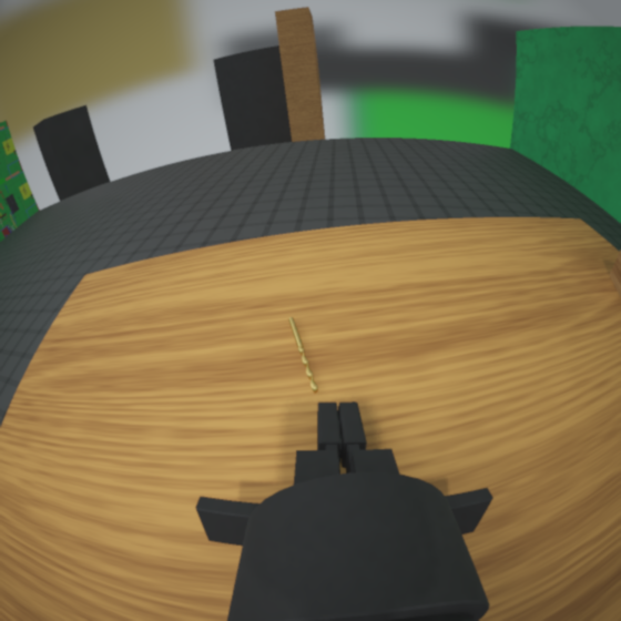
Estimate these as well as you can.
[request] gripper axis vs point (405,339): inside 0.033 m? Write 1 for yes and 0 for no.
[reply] 0
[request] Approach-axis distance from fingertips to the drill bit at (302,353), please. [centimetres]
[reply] I'd say 4.4 cm.
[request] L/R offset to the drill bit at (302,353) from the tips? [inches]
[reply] 0.7 in left, approximately.
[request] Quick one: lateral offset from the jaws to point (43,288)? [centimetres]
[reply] Approximately 38.8 cm left.
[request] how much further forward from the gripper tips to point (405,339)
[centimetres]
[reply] Something like 4.9 cm.
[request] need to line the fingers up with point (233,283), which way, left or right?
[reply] My answer: left.
